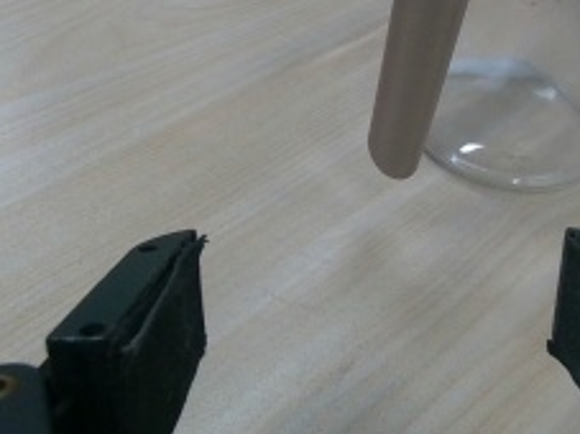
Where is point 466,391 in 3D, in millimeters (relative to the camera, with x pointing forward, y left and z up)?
(140, -46, -45)

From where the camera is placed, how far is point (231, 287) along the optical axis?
16.2 cm

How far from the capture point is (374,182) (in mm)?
187

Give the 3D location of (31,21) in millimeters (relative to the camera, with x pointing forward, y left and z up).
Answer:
(246, 109, 83)

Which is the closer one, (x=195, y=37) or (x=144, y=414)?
(x=144, y=414)

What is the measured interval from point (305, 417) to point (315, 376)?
11 mm

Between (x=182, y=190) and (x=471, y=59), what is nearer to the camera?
(x=471, y=59)

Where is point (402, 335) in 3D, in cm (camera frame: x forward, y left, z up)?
(15.1, -3.1, -3.3)

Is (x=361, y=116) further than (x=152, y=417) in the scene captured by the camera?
Yes

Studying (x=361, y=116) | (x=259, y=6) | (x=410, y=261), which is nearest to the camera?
(x=410, y=261)

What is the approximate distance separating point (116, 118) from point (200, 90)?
3.3 cm

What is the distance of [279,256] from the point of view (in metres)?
0.168

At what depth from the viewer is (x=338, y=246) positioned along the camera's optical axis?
0.171 m

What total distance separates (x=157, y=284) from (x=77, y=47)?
186mm

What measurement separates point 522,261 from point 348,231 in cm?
5.4

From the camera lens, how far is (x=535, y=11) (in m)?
0.135

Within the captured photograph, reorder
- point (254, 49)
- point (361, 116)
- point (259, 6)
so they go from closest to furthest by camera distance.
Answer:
point (361, 116) → point (254, 49) → point (259, 6)

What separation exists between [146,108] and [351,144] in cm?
7.7

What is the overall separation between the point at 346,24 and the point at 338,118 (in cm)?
6.3

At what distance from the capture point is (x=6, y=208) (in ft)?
0.596

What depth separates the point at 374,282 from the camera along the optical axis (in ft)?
0.531

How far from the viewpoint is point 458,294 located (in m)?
0.158

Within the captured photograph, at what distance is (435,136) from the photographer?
0.601 ft
